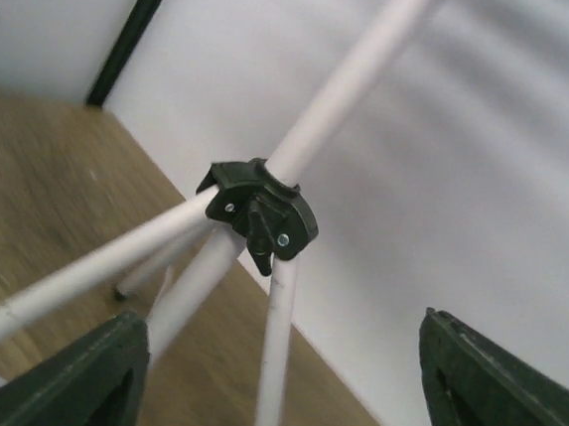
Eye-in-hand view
the thin metal rod at <285, 271> distance along gripper axis - 0.107 meters
